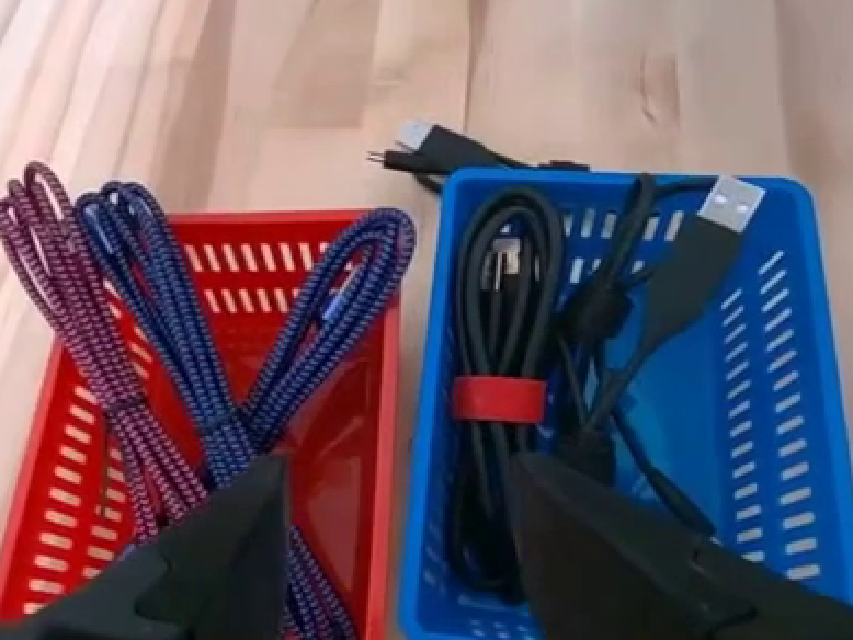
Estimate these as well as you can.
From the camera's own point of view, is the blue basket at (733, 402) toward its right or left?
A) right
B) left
A)
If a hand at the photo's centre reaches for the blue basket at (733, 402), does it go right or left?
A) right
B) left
A)
